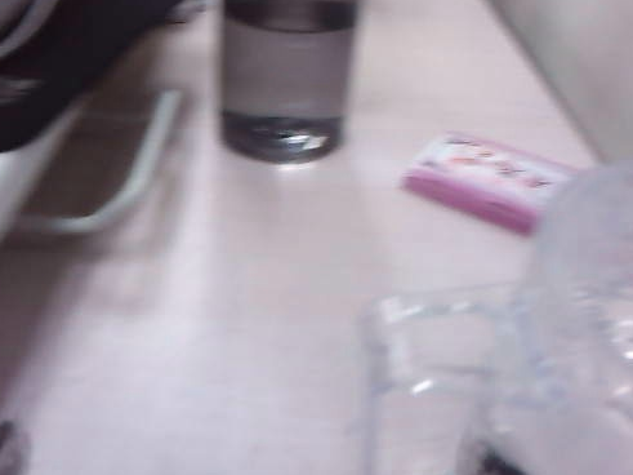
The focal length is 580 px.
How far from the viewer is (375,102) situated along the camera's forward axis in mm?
349

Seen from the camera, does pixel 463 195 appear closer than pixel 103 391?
No

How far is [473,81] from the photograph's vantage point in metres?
0.380

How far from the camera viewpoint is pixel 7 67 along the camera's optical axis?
0.696ft

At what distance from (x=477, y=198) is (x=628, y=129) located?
0.459 feet

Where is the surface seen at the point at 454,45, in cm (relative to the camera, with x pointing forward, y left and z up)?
(42.6, -10.1, 14.0)

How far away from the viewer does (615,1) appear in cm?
36.8

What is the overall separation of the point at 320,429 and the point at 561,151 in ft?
0.714

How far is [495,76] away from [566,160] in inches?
4.04

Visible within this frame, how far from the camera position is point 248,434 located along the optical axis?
0.581 feet

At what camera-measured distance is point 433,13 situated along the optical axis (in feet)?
1.568

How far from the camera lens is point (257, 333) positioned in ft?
0.677

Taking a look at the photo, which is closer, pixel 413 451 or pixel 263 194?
pixel 413 451

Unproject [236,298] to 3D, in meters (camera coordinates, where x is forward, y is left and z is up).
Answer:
(0.219, 0.030, -0.023)

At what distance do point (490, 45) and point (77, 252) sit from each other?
33.3 cm

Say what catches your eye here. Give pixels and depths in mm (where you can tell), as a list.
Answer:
- mug [606, 340]
- desk [263, 329]: 208 mm
- pink packet [490, 177]: 277 mm
- dark bottle [289, 44]: 259 mm

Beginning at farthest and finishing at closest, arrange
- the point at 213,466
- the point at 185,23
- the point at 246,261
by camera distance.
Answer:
the point at 185,23 → the point at 246,261 → the point at 213,466

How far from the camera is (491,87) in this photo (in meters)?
0.376
